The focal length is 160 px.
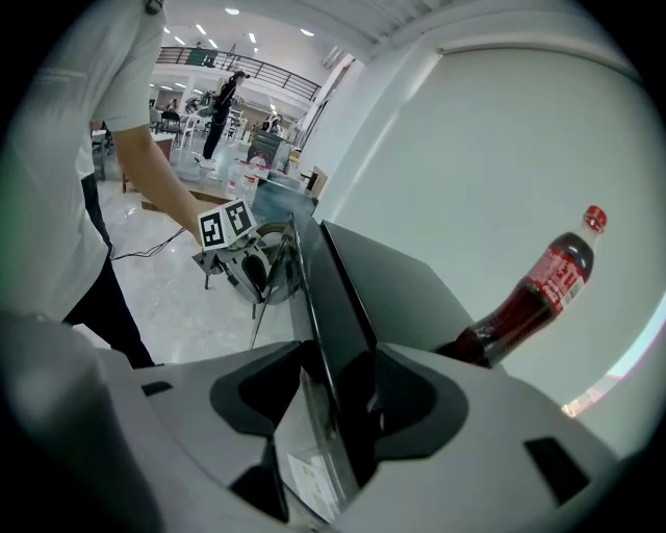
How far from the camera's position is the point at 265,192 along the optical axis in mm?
1088

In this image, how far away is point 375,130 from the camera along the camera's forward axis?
97.8cm

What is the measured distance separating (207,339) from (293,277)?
111.5 centimetres

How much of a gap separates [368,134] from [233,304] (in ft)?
5.51

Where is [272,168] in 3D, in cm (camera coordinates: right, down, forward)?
(-101.9, -152.8, 209.3)

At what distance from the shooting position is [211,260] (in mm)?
245

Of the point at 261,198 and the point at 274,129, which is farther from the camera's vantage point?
the point at 274,129

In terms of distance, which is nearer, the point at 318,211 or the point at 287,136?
the point at 318,211

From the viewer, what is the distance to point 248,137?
3457 millimetres

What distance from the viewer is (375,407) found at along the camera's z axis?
76mm

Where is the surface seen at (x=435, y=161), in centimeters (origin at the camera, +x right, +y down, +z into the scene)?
(50.7, -54.7, 65.0)

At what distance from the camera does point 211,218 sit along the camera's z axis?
0.21m

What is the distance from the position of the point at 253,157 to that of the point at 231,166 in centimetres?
47.6

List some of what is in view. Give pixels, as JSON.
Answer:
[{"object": "pale label", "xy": [311, 480]}]

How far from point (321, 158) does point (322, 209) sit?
0.73m

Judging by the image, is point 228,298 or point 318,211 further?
point 318,211

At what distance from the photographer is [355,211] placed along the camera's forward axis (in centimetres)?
119.7

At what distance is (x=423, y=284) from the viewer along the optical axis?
0.20 meters
